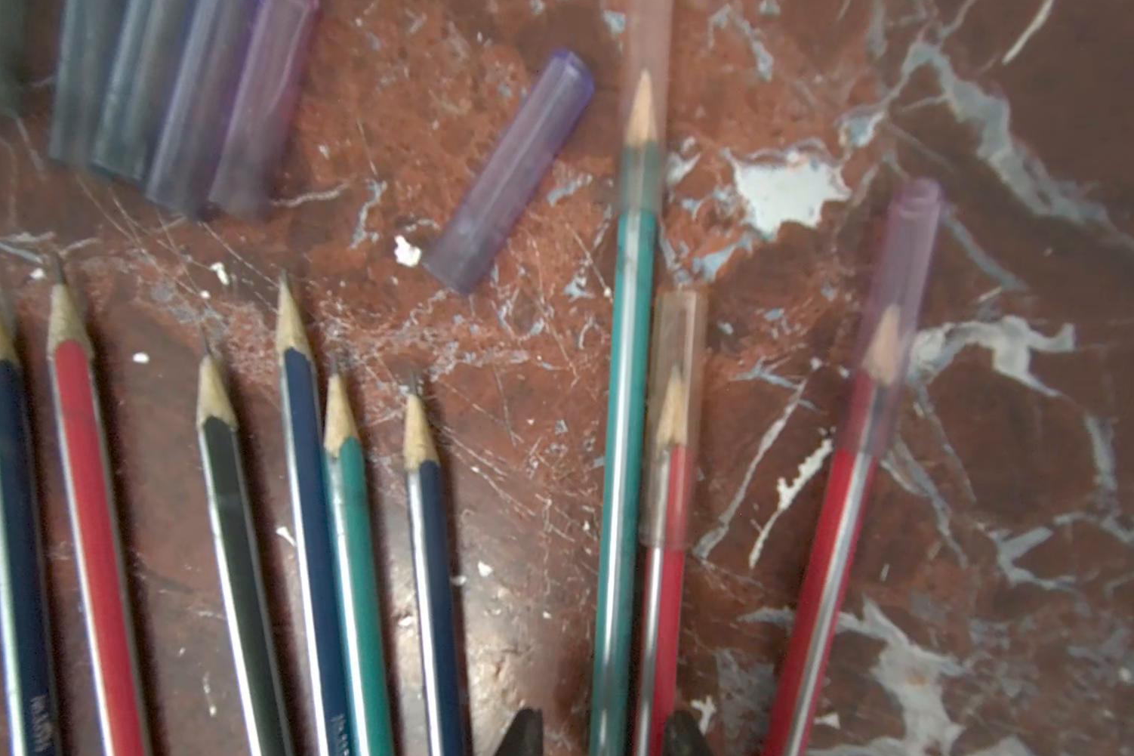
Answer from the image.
[INFO] the purple cap located at (461, 257) span across (centimeters): 1
[INFO] the purple cap located at (461, 257) longest dimension (centimeters): 5
[INFO] viewer distance to the dark blue pencil located at (13, 515) (centimeters): 11
[INFO] line length the purple cap located at (461, 257) to the black pencil located at (265, 719) (centimeters): 10
